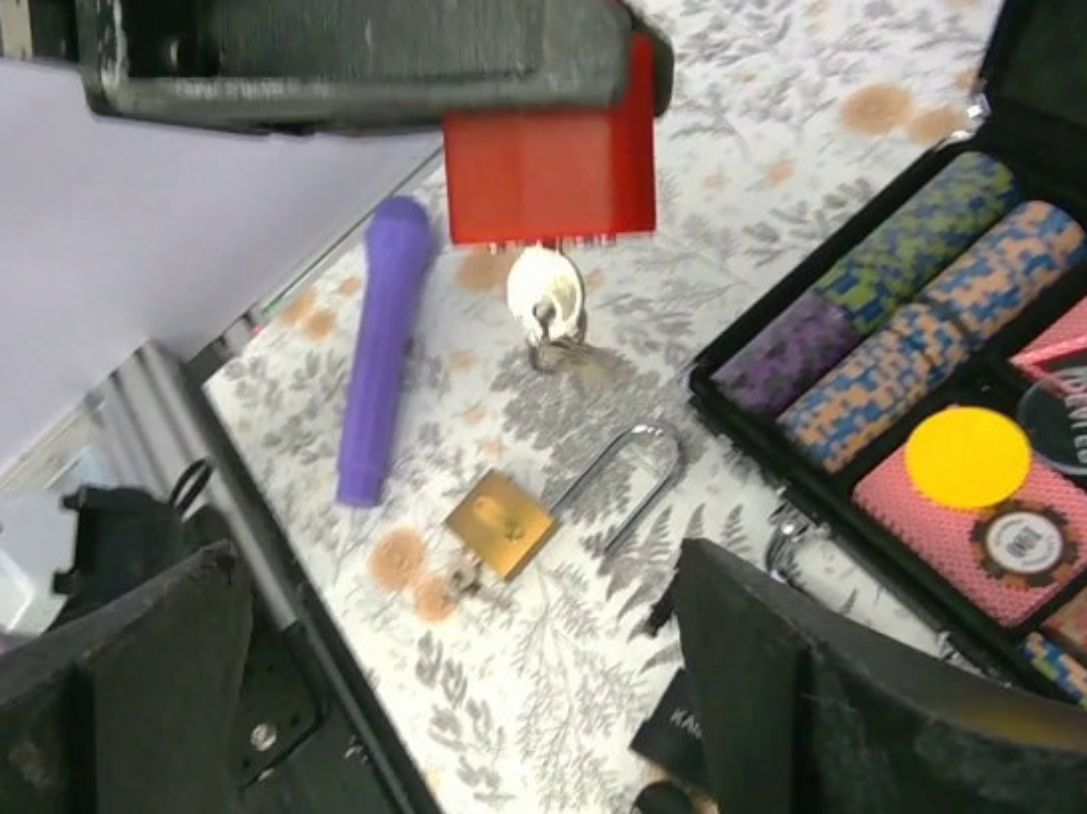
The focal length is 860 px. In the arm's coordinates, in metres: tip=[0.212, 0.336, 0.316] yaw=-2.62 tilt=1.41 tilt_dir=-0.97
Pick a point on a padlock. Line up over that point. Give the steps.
Padlock: at (501, 521)
Going straight down, the gripper lands at: (772, 795)
Offset right in the picture: about -0.123 m
Offset up in the picture: about 0.156 m
Picture right, in the arm's axes = (cos(yaw), sin(yaw)) = (cos(-2.62), sin(-2.62)) = (-0.867, -0.498)
Picture up, in the arm's axes = (-sin(yaw), cos(yaw)) = (0.498, -0.867)
Move = offset right * picture right + offset up * picture up = -0.123 * (-0.867, -0.498) + 0.156 * (0.498, -0.867) = (0.184, -0.074) m
Target = tip + move = (0.212, 0.336) + (0.184, -0.074) = (0.396, 0.262) m
Length of the move = sqrt(0.184^2 + (-0.074)^2) = 0.198 m
Lined up already (within 0.02 m)? 0.198 >= 0.02, so no
